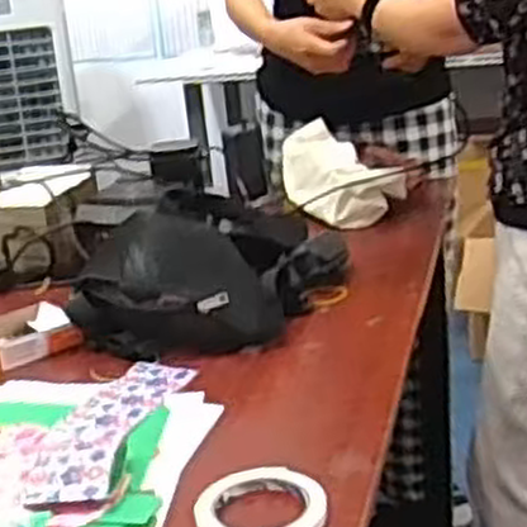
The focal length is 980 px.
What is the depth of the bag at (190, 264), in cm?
126.0
